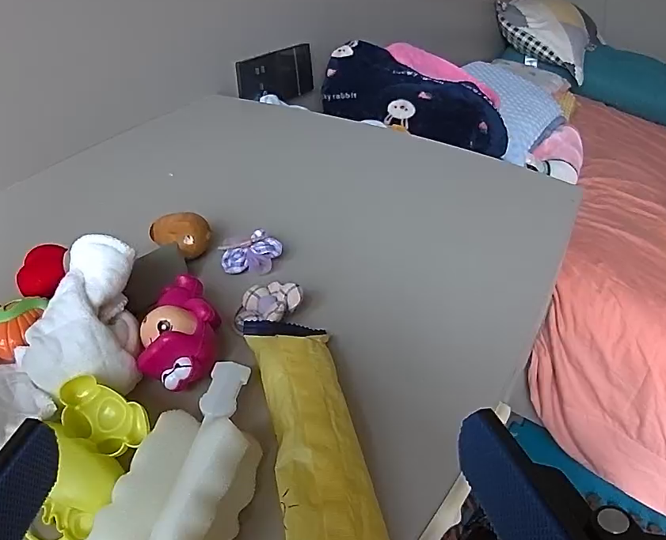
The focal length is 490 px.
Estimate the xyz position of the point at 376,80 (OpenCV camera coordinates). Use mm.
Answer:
(75, -297, 723)

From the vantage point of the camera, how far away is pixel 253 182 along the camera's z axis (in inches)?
16.69

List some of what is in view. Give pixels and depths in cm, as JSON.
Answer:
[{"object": "long yellow wrapper", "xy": [324, 452], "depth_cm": 19.2}]

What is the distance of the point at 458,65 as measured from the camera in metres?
1.420

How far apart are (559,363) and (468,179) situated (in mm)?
563

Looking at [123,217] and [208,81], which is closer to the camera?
[123,217]

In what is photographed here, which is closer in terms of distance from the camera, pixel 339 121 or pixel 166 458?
pixel 166 458

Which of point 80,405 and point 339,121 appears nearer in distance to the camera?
point 80,405

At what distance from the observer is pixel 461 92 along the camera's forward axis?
2.250 feet

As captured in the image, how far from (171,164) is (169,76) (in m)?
0.191

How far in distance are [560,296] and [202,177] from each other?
25.81 inches

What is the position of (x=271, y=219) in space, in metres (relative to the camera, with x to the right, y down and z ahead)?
(-0.047, -0.039, 0.374)

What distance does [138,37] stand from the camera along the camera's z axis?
0.508 metres

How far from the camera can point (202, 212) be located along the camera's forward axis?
38.4cm

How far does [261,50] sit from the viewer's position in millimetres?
695

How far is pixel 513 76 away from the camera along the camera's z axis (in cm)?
113.5

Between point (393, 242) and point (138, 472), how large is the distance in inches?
9.42

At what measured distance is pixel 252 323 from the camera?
255 millimetres
